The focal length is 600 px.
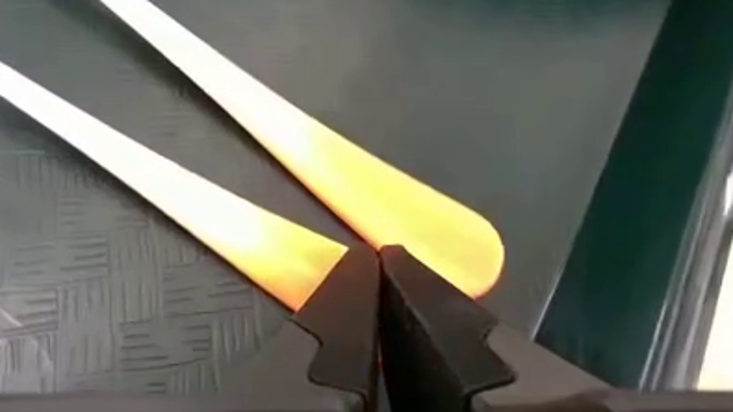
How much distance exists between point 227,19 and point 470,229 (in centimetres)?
6.8

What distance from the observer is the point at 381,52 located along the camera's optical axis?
138 millimetres

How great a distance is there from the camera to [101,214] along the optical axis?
0.10m

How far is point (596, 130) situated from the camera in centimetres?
15.4

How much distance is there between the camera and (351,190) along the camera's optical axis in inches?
4.70

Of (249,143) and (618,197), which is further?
(618,197)

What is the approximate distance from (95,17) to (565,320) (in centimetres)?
11.3

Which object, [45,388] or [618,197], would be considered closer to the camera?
[45,388]

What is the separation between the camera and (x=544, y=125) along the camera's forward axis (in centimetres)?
14.7

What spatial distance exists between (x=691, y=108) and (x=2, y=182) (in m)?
0.16

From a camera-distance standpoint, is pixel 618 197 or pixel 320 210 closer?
pixel 320 210

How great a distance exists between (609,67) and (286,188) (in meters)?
0.10

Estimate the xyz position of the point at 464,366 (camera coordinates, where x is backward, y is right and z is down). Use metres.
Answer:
(-0.066, 0.010, 0.017)

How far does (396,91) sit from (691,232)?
0.07 meters

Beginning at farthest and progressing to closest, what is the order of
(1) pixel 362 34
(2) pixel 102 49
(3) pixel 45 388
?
(1) pixel 362 34 > (2) pixel 102 49 > (3) pixel 45 388

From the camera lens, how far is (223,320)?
0.10 m

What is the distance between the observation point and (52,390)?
0.302 ft

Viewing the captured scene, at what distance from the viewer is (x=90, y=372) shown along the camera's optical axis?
0.09 metres

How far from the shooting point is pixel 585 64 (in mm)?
162

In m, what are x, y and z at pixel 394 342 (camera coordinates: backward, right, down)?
(-0.092, 0.004, 0.020)

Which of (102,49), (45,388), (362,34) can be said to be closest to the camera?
(45,388)

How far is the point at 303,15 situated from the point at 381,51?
0.064 feet

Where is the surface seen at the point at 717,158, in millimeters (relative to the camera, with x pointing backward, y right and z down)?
(-144, 80, -11)
